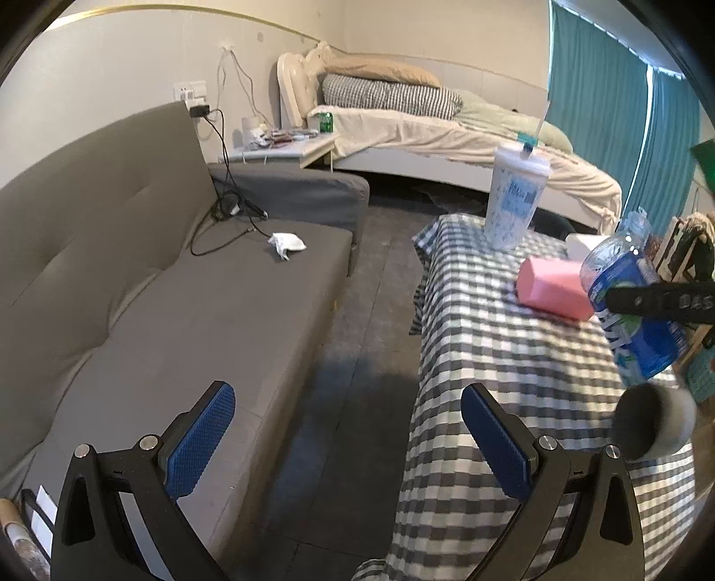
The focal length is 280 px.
dist the surface at (x=149, y=389) to the surface at (x=546, y=145) (metres) = 2.38
dist the surface at (x=507, y=478) to the surface at (x=560, y=292) (metres) = 0.24
dist the surface at (x=175, y=454) to the surface at (x=214, y=203) (metres) = 0.91
depth to the surface at (x=546, y=145) (metres) = 1.31
distance from camera to the surface at (x=417, y=150) (metres) = 1.25
